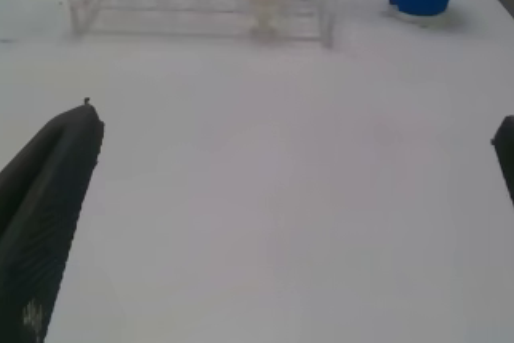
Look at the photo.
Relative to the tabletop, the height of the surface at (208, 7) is 2.1 centimetres.
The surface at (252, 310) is 0.0 centimetres above the tabletop.
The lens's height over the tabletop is 23.8 centimetres.
